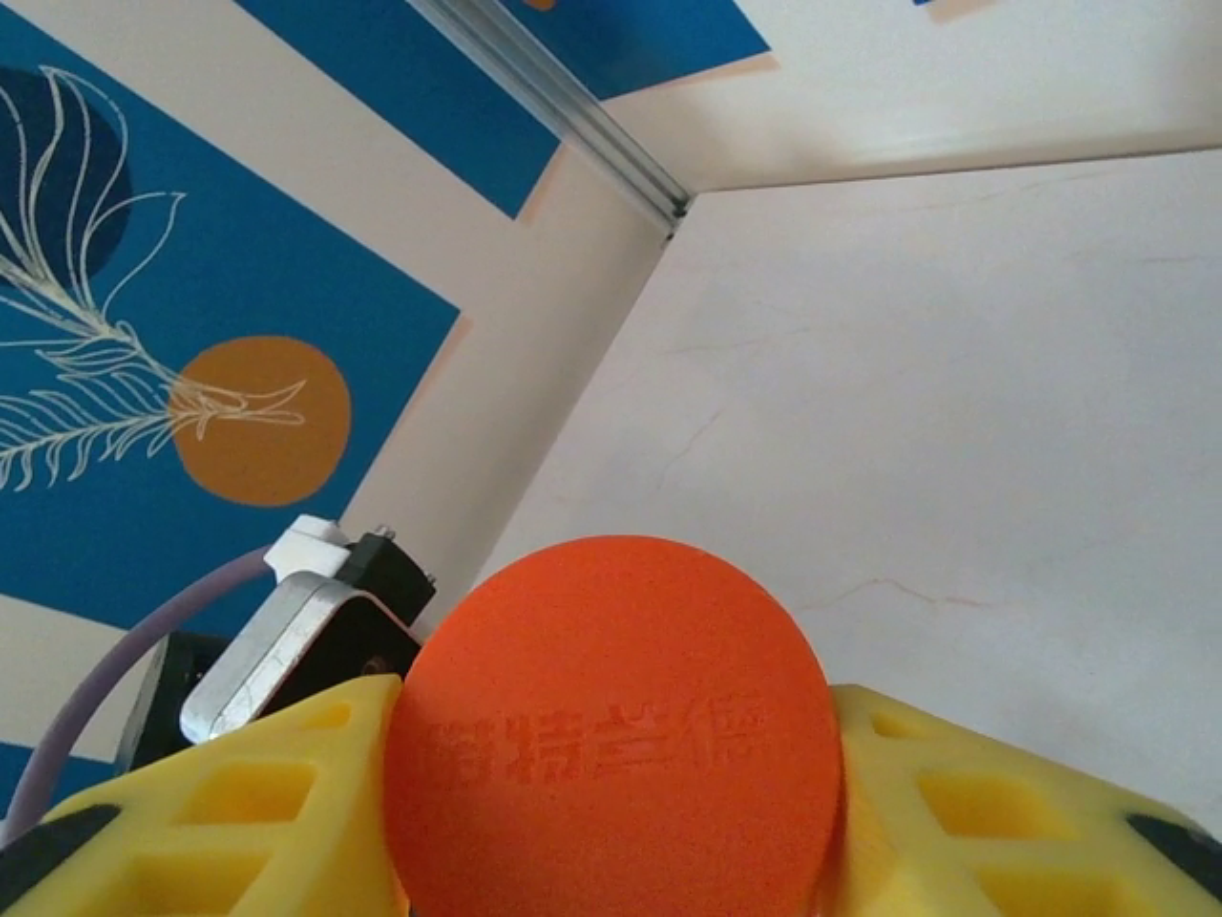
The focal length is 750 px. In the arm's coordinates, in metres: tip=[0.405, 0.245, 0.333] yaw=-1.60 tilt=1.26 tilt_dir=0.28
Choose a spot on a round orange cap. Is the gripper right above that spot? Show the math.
Round orange cap: at (611, 736)
Going straight down, the gripper lands at: (618, 726)
Error right in the picture ≈ 0.012 m
Error up in the picture ≈ -0.008 m
Picture right, in the arm's axes = (cos(yaw), sin(yaw)) = (cos(-1.60), sin(-1.60)) = (-0.029, -1.000)
Picture up, in the arm's axes = (-sin(yaw), cos(yaw)) = (1.000, -0.029)
Move = error right × picture right + error up × picture up = 0.012 × (-0.029, -1.000) + (-0.008) × (1.000, -0.029) = (-0.008, -0.012) m
Goal = tip + move = (0.405, 0.245) + (-0.008, -0.012) = (0.397, 0.233) m
Length of the move = √((-0.008)² + (-0.012)²) = 0.014 m
Lined up (within 0.02 m)? 0.014 < 0.02, so yes
